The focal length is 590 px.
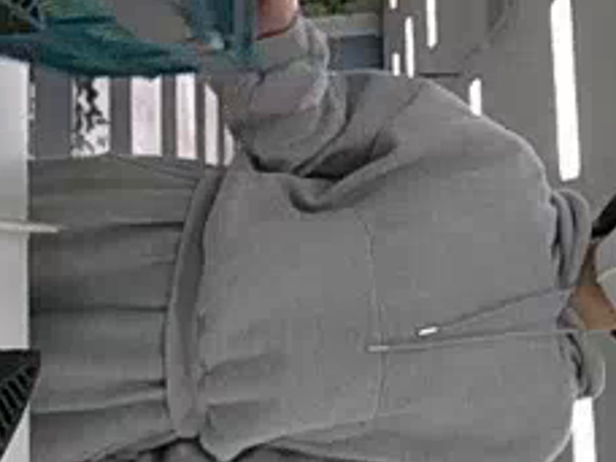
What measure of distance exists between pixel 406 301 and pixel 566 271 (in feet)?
0.701

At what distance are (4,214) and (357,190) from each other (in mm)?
390

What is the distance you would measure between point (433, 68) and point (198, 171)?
8.543 metres

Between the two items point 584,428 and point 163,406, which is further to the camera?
point 584,428

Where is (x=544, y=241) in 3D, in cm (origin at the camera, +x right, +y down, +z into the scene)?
(27.4, 1.1, 71.2)

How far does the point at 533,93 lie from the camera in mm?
4814

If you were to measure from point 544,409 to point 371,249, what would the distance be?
0.897 ft

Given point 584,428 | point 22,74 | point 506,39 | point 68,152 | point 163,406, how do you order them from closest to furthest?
point 22,74
point 163,406
point 68,152
point 584,428
point 506,39

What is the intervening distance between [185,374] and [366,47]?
14.542 m

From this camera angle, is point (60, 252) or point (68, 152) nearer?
point (60, 252)

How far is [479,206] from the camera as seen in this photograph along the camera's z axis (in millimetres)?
690

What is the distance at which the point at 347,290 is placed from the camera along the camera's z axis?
0.648 meters

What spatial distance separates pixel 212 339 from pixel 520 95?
503.8 cm

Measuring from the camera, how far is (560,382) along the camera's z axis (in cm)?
71.4

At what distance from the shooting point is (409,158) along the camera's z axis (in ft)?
2.313

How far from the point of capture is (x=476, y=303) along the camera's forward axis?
682 millimetres

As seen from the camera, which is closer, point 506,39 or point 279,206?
point 279,206

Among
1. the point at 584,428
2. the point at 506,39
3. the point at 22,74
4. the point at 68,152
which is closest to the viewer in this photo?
the point at 22,74

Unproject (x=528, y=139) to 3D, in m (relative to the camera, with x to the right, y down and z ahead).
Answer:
(1.804, -0.766, 4.958)

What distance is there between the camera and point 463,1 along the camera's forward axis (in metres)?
6.795

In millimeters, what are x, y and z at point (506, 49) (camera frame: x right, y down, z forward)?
(1812, -1669, 5441)

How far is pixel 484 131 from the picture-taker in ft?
2.398

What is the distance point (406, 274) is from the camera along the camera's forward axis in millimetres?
662
